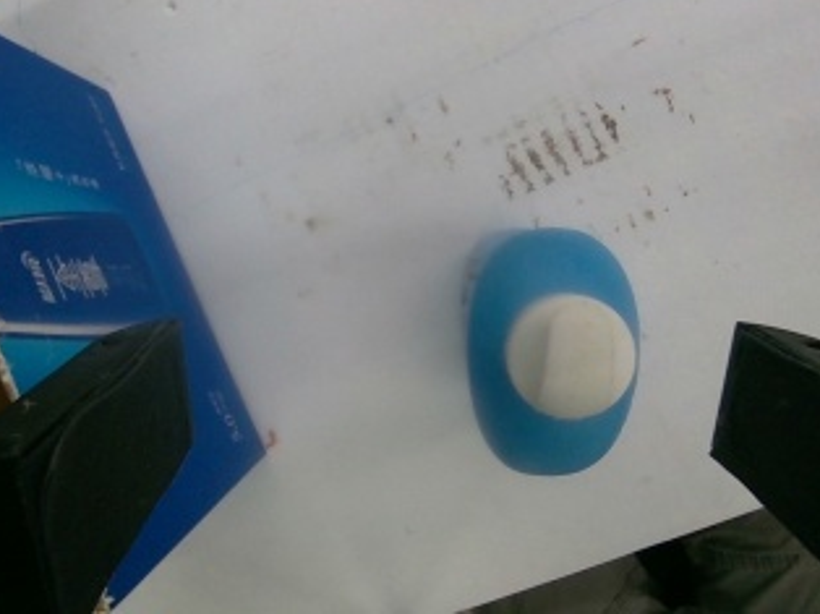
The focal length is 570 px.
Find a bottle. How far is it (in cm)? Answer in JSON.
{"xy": [552, 351], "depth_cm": 14.3}
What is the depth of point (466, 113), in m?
0.326
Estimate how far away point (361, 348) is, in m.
0.345
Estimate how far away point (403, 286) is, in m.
0.339
